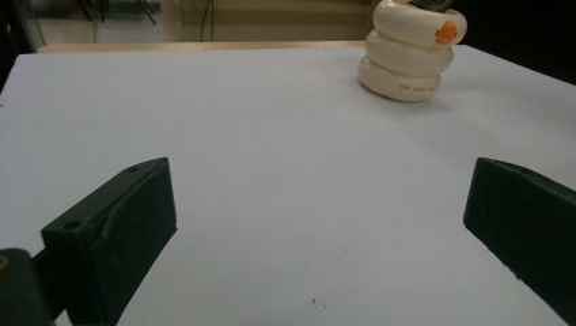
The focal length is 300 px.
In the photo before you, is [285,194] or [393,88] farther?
[393,88]

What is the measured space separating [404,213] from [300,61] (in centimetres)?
29.2

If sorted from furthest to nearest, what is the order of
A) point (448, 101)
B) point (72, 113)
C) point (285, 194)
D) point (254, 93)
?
point (448, 101) → point (254, 93) → point (72, 113) → point (285, 194)

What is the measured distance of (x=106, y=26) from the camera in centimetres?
259.3

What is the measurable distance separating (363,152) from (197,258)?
0.164 metres

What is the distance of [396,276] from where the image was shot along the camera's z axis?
0.164 metres

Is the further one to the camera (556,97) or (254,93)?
(556,97)

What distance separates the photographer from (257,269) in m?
0.156

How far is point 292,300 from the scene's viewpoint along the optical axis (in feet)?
0.477

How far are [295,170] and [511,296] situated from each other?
5.96 inches

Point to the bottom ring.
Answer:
(415, 87)

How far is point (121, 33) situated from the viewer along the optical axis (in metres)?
2.486

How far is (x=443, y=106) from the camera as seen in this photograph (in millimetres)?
368

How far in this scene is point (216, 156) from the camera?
22.5 centimetres

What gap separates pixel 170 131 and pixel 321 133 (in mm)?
131

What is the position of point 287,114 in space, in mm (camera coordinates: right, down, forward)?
(-1, -48, 292)

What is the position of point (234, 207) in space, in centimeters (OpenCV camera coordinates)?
(-3.4, 2.8, 18.8)

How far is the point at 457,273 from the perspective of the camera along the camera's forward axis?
0.171 meters
